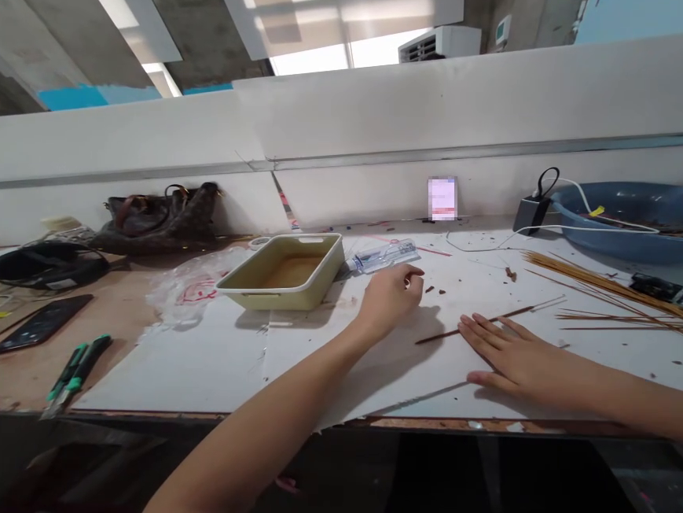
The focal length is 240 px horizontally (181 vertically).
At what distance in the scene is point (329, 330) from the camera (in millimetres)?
452

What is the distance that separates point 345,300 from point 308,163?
514mm

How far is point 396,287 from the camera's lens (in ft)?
1.148

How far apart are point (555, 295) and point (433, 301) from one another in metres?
0.237

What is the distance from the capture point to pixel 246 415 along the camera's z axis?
299 mm

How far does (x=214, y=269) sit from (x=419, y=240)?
0.523m

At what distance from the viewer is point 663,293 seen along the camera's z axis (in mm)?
349

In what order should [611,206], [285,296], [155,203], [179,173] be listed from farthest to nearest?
[155,203], [179,173], [611,206], [285,296]

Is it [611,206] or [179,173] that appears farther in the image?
[179,173]

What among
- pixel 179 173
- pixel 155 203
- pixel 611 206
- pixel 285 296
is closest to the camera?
pixel 285 296

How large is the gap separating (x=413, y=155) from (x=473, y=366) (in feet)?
2.126

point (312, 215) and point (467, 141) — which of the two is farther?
point (312, 215)

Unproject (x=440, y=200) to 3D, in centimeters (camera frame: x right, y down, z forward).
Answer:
(30.6, -23.2, 70.2)

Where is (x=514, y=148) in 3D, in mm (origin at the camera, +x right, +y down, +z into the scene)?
(452, -380, 552)

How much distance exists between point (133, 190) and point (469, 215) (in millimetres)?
1181

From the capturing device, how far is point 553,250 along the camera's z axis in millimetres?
530

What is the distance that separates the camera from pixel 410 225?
2.585 feet

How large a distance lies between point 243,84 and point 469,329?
84.0 cm

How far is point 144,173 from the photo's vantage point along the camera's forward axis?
0.896 m

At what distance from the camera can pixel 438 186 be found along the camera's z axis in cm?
69.5

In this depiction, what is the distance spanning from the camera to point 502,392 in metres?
0.272

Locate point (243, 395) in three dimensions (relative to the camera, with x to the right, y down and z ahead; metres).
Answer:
(-0.135, 0.265, 0.395)

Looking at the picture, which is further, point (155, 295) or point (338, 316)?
point (155, 295)
